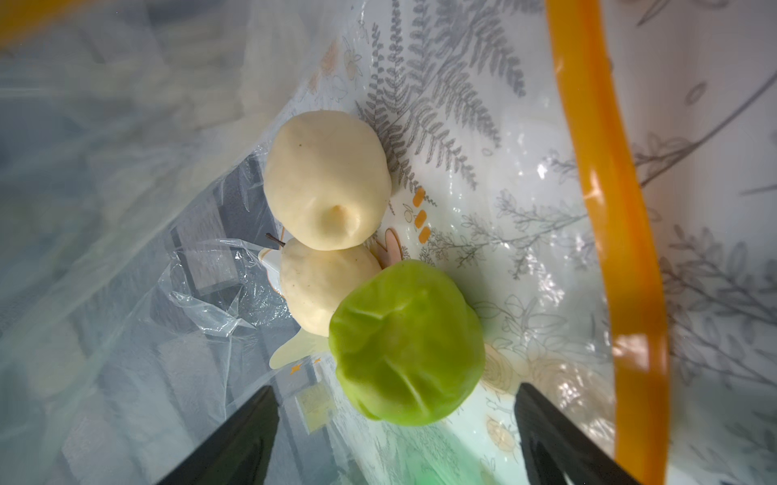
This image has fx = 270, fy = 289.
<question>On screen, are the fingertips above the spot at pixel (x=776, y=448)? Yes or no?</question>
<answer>Yes.</answer>
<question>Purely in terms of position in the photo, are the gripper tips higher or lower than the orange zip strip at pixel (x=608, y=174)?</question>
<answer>Lower.</answer>
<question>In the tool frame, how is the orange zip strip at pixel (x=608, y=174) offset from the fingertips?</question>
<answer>0.060 metres to the right / 0.070 metres up / 0.015 metres forward.</answer>
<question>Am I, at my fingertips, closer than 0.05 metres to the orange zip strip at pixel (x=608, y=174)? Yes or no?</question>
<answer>No.</answer>
